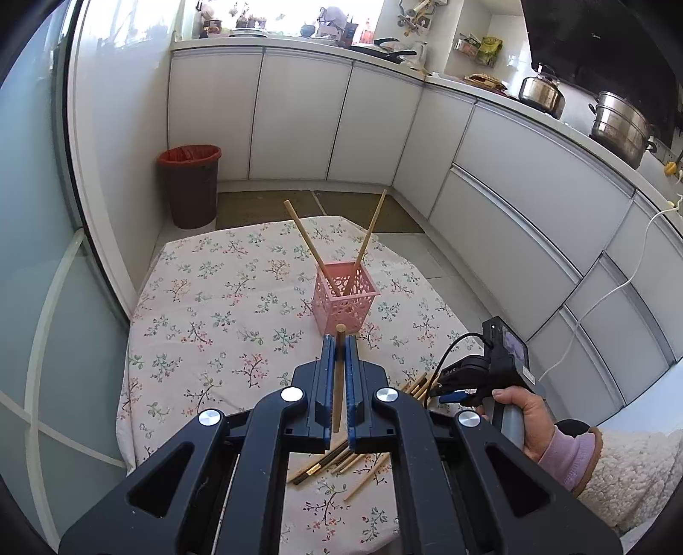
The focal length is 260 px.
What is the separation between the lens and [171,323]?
0.368m

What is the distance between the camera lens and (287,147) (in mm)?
1122

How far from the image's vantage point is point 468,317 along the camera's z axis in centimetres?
92.1

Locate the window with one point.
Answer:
(273, 16)

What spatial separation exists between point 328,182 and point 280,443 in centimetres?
141.2

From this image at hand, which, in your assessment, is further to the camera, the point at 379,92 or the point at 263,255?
the point at 379,92

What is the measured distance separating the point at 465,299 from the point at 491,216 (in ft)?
1.149

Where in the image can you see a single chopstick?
(339, 379)

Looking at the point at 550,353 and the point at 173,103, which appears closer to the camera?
the point at 550,353

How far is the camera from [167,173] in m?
0.760

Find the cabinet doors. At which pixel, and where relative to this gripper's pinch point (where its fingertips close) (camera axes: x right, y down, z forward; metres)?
(298,115), offset (-0.194, -0.778, 0.887)

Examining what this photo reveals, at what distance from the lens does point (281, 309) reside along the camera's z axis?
0.445m

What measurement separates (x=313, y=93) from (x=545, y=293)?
3.988 feet

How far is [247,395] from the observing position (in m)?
0.321

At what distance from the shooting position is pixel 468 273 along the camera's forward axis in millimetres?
1046

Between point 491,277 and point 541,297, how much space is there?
23.6 cm

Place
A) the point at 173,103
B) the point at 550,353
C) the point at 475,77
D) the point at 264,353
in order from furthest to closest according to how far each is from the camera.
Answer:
the point at 475,77, the point at 173,103, the point at 550,353, the point at 264,353

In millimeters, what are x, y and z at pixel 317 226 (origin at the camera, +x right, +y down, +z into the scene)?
(-57, -128, 632)

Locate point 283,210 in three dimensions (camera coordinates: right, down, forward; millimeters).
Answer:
(-268, -314, 1165)

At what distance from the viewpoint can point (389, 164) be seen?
1.367m

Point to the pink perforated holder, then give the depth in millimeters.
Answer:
(345, 299), 360 millimeters
